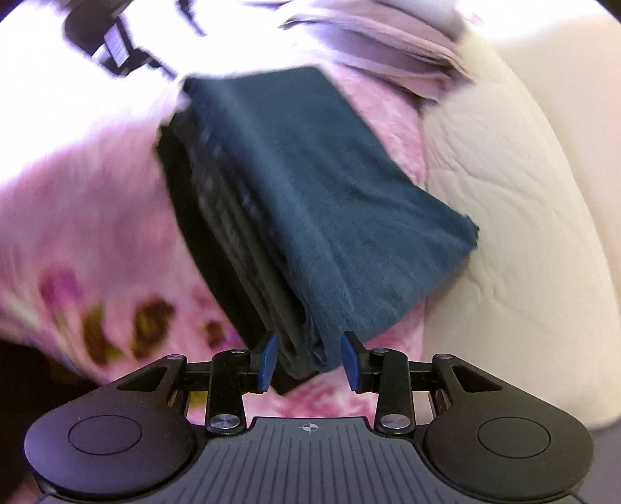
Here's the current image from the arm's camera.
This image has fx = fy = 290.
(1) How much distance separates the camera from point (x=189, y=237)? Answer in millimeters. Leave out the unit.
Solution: 242
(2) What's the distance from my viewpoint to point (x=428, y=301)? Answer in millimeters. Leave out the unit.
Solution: 370
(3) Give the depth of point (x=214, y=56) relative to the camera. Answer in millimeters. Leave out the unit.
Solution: 370
